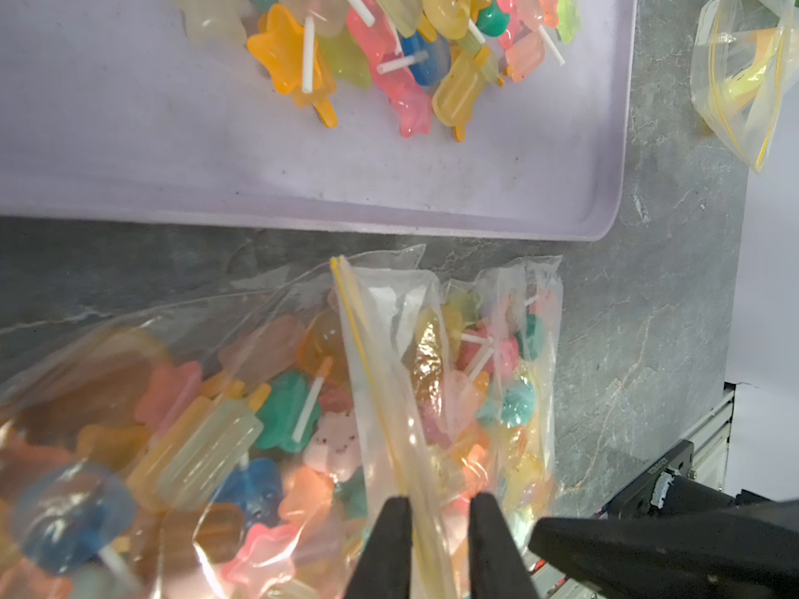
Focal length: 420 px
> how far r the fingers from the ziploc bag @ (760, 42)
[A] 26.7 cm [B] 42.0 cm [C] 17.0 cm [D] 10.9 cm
B
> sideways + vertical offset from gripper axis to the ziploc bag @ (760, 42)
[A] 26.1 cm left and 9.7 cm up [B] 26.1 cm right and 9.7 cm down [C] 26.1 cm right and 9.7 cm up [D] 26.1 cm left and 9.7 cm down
C
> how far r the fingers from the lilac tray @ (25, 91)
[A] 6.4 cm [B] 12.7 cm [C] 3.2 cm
B
